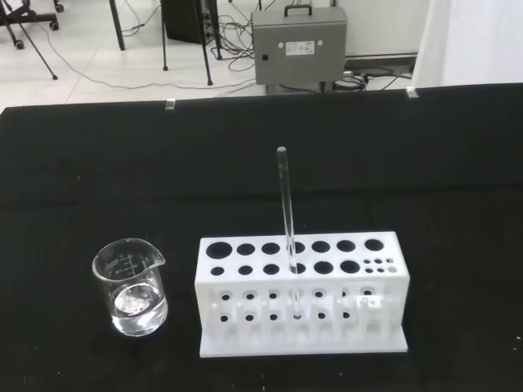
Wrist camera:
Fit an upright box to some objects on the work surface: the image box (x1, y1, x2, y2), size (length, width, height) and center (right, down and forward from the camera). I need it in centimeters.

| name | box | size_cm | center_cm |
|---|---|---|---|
| white test tube rack | [195, 232, 409, 357] | [22.5, 9.7, 8.9] | [4.5, 11.3, 56.8] |
| glass beaker | [92, 238, 168, 336] | [7.1, 6.9, 9.9] | [-14.8, 10.9, 58.0] |

